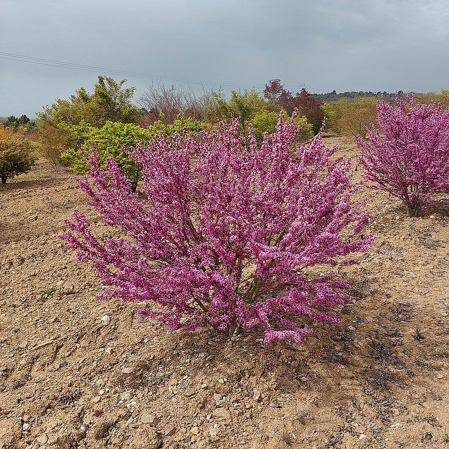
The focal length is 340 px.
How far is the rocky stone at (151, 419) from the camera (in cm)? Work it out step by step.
Edge pixels: (140, 417), (159, 421)
Real size ≈ 15.4 cm
Apparent size = √((159 − 140)² + (421 − 417)²) = 19 px
Distance from the camera = focal length × real size / apparent size = 340 × 15.4 / 19 = 275.6 cm
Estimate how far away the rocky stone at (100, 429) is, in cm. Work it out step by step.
Edge pixels: (93, 437), (110, 425)
Real size ≈ 16.0 cm
Apparent size = √((110 − 93)² + (437 − 425)²) = 21 px
Distance from the camera = focal length × real size / apparent size = 340 × 16.0 / 21 = 259.0 cm
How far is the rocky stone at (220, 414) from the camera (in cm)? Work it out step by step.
Edge pixels: (212, 414), (231, 414)
Real size ≈ 15.1 cm
Apparent size = 231 − 212 = 19 px
Distance from the camera = focal length × real size / apparent size = 340 × 15.1 / 19 = 270.2 cm
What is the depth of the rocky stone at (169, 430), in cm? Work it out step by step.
Edge pixels: (162, 429), (176, 429)
Real size ≈ 10.3 cm
Apparent size = 176 − 162 = 14 px
Distance from the camera = focal length × real size / apparent size = 340 × 10.3 / 14 = 250.1 cm
